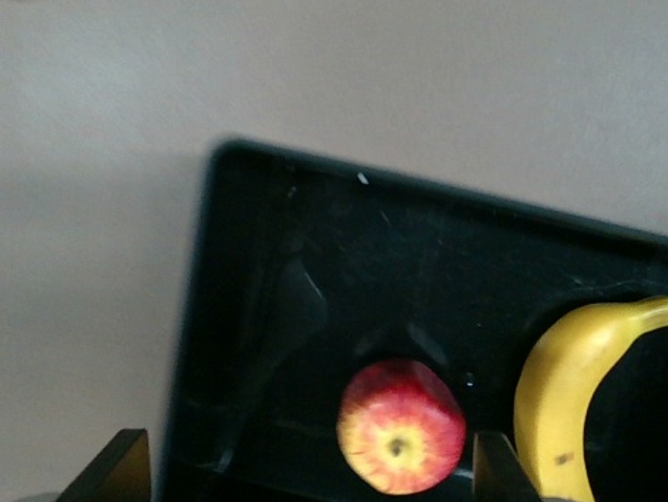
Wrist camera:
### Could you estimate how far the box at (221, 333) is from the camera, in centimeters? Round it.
approx. 31 cm

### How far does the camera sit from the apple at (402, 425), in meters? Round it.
approx. 0.29 m

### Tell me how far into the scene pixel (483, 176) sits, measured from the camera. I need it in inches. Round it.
approx. 13 in

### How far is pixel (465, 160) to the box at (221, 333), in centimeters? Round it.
approx. 17 cm

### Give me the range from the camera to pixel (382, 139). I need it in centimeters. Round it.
approx. 33 cm

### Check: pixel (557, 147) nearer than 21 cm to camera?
no

